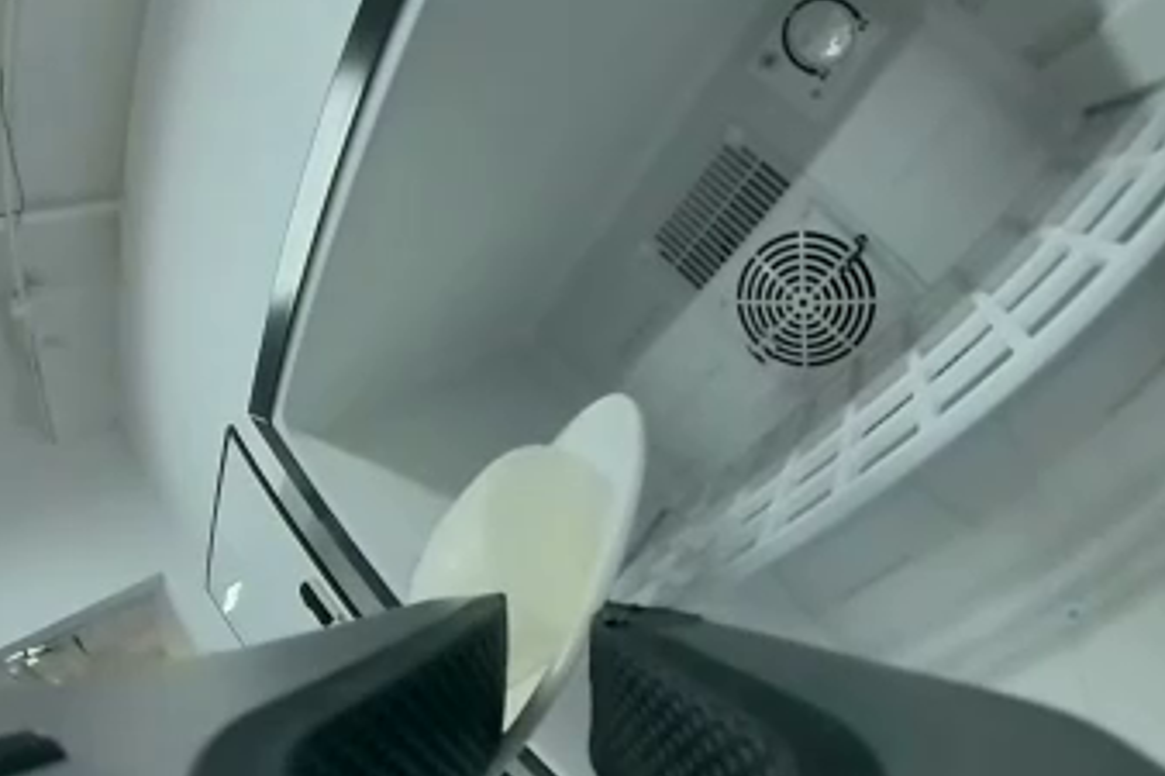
To fit around the fan grille at x=804, y=301, the fingers should spread 8.2 cm.
The range from the camera to the fan grille at x=804, y=301 is 29.0 cm.
